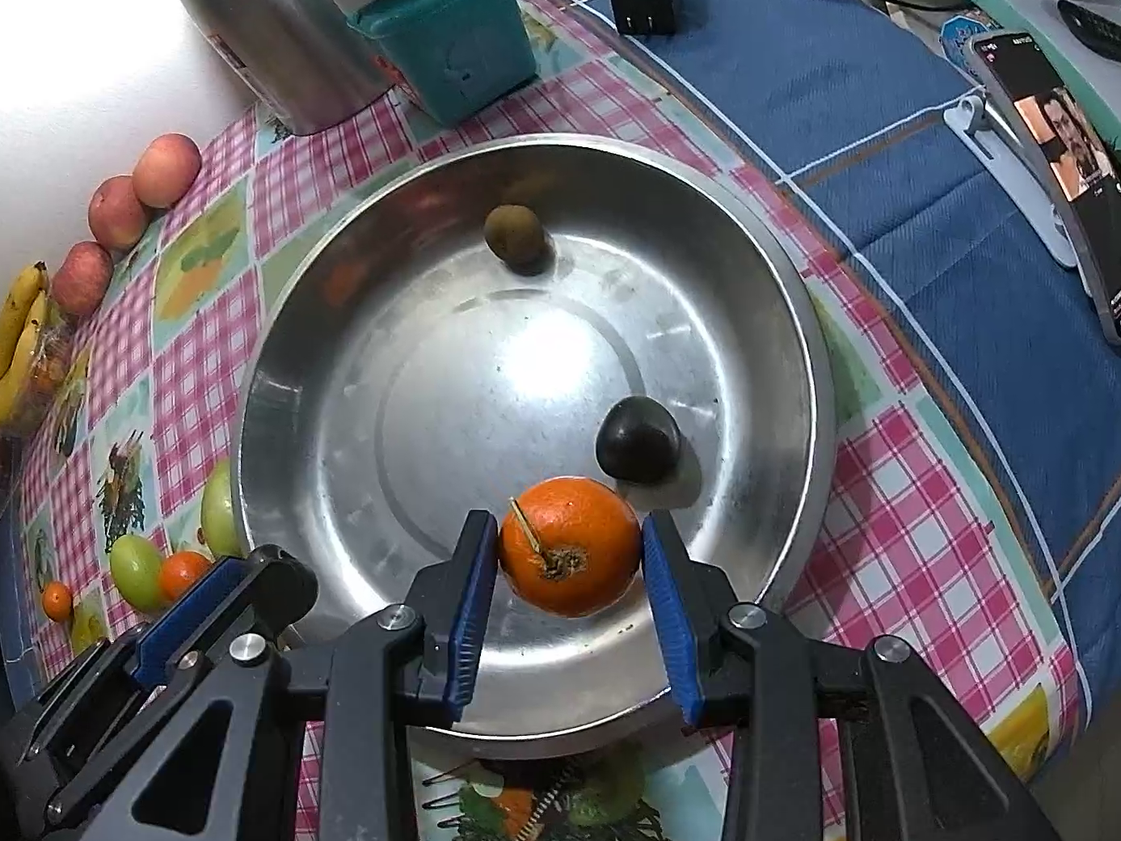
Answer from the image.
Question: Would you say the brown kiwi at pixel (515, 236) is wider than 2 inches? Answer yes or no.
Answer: no

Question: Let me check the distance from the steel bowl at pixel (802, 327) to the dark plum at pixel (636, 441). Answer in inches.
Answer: 2.5 inches

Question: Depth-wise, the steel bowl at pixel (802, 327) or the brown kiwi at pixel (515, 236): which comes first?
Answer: the steel bowl

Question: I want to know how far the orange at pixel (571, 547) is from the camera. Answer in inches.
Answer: 4.4 inches

